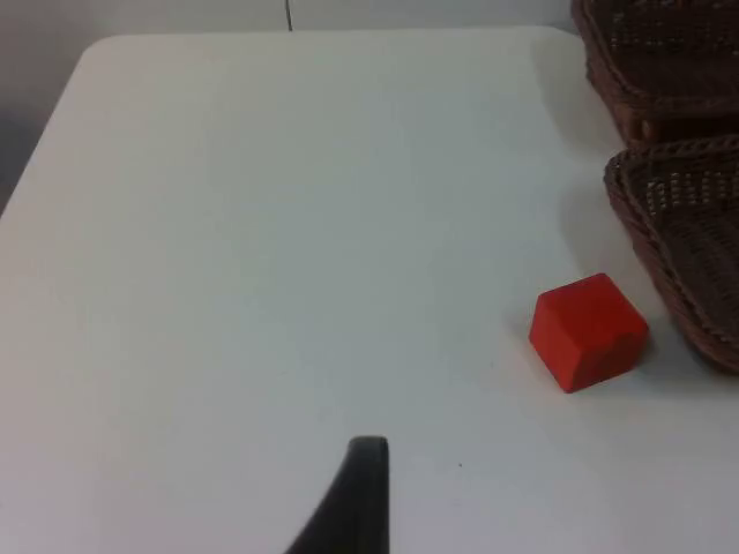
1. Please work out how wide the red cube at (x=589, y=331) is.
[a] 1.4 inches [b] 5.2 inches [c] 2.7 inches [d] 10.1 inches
[c]
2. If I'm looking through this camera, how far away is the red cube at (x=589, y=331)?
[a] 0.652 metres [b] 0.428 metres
[b]
